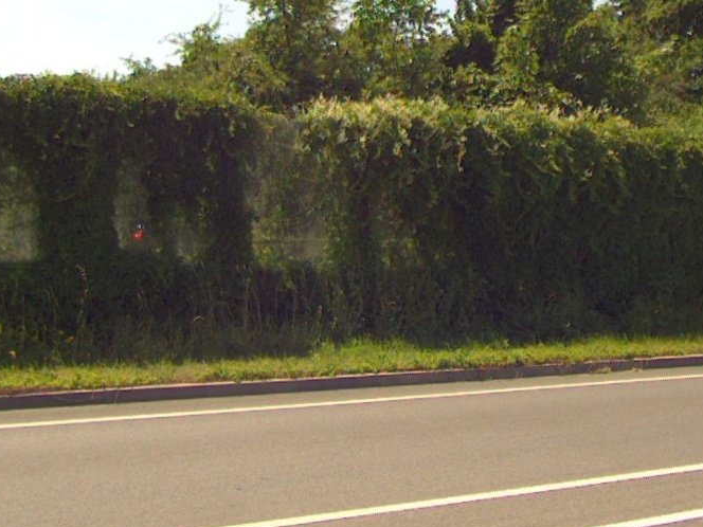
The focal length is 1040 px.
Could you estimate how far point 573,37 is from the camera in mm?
20796

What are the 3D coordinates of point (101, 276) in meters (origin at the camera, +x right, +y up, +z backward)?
(-3.00, -0.15, -12.36)

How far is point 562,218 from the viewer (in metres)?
16.2

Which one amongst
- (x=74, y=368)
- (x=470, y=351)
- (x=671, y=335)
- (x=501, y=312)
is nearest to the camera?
(x=74, y=368)

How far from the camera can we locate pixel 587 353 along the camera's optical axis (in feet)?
42.0

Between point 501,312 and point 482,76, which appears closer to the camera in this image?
point 501,312

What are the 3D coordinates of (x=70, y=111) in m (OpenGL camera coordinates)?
(-3.31, 1.72, -12.14)

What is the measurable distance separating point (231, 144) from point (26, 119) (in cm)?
252

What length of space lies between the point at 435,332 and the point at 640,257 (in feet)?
16.3

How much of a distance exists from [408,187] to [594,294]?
380cm

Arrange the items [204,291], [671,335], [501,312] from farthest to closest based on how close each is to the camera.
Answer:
[501,312] > [671,335] > [204,291]

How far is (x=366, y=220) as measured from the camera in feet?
47.8

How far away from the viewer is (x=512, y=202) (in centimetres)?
1561

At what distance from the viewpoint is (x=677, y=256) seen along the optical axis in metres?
17.7

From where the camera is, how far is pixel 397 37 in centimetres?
2183

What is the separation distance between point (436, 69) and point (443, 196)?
7.39 m

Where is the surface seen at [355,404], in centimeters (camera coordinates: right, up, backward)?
(3, -120, -925)

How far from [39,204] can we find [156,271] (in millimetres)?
1578

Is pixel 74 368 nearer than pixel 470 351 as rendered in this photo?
Yes

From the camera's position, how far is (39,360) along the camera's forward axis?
10.5 metres

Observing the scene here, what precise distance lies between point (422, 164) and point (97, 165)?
4.68 m

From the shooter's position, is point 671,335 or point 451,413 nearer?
point 451,413

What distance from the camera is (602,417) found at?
885 centimetres
